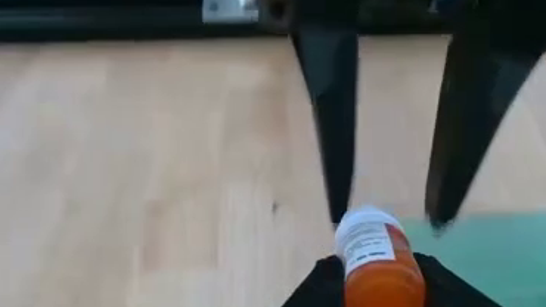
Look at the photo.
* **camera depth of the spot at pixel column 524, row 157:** 32.2 centimeters
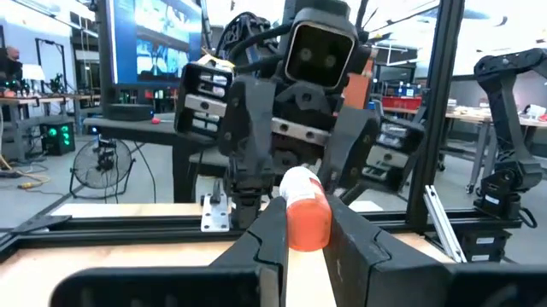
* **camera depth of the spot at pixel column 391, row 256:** 6.0 centimeters
